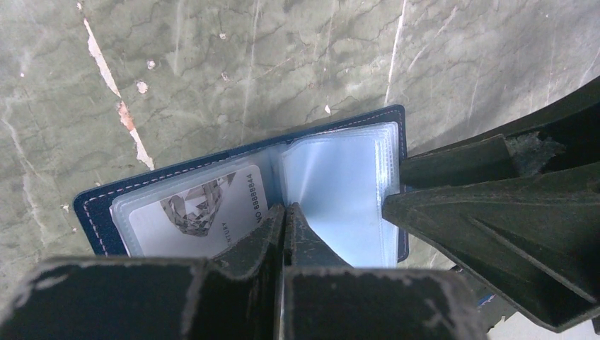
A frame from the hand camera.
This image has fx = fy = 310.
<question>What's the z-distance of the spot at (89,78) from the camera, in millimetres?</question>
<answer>103</answer>
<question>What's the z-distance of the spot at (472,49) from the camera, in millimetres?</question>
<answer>185</answer>
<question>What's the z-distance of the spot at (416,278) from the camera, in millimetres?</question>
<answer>33</answer>
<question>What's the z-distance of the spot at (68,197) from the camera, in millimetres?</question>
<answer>110</answer>
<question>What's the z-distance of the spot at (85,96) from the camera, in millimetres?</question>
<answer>104</answer>
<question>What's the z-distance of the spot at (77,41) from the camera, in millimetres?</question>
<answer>99</answer>
